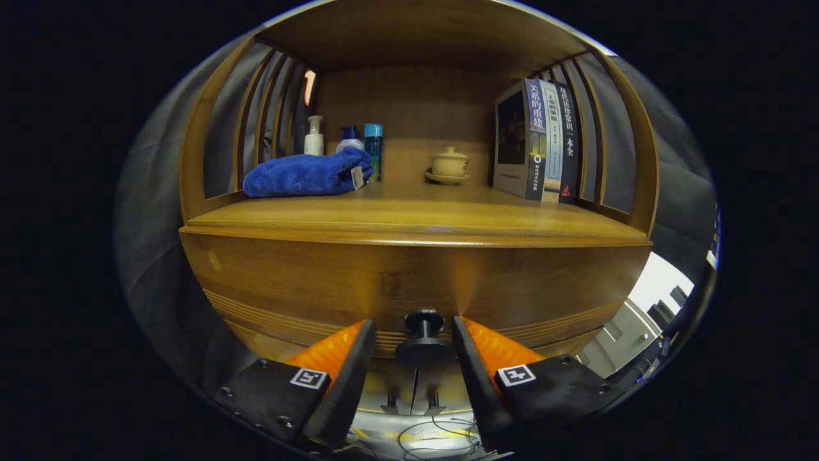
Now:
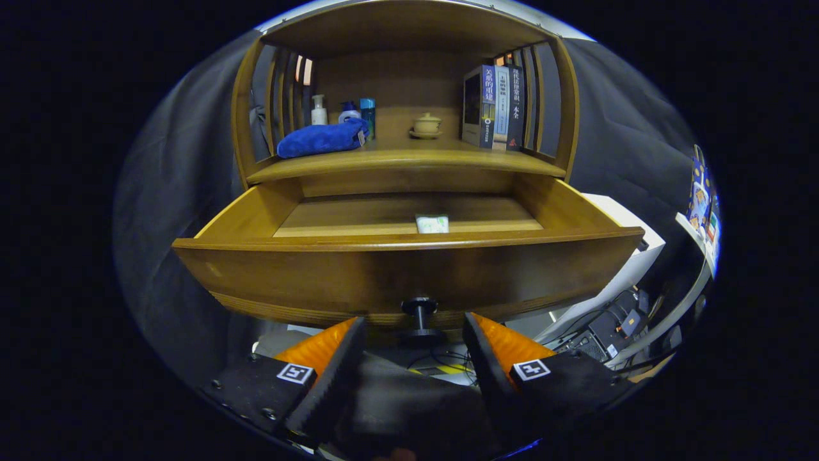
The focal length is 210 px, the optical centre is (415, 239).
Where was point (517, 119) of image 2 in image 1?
[571, 157]
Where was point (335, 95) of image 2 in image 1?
[337, 118]
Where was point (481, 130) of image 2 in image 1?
[528, 172]
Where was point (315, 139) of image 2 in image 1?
[286, 173]
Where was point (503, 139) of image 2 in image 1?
[555, 187]
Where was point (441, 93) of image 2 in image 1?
[467, 123]
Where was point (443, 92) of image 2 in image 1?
[469, 121]
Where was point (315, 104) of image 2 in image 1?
[310, 127]
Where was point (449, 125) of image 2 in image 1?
[476, 167]
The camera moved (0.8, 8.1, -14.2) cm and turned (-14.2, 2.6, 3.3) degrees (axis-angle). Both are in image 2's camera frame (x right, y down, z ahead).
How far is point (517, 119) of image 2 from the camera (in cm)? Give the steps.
Match in image 1: (571, 157)
Lens distortion: too large to triangulate
Depth by eye ≈ 35.5 cm
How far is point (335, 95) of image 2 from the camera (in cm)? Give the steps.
Match in image 1: (337, 118)
Lens distortion: too large to triangulate
Depth by eye ≈ 44.7 cm
